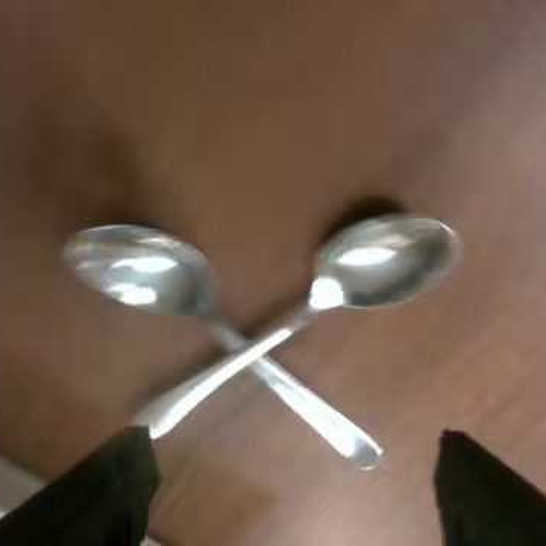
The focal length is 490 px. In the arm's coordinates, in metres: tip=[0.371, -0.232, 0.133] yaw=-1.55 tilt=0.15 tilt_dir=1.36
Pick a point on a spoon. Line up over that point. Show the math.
Spoon: at (123, 257)
Spot straight below the gripper: (335, 231)
Gap right in the picture ≈ -0.096 m
Gap up in the picture ≈ -0.012 m
Picture right, in the arm's axes = (cos(yaw), sin(yaw)) = (cos(-1.55), sin(-1.55)) = (0.021, -1.000)
Picture up, in the arm's axes = (-sin(yaw), cos(yaw)) = (1.000, 0.021)
Move = gap right × picture right + gap up × picture up = -0.096 × (0.021, -1.000) + (-0.012) × (1.000, 0.021) = (-0.014, 0.096) m
Target = tip + move = (0.371, -0.232) + (-0.014, 0.096) = (0.357, -0.136) m
Length of the move = √((-0.014)² + 0.096²) = 0.097 m
Already lined up (within 0.02 m)? 0.097 ≥ 0.02, so no
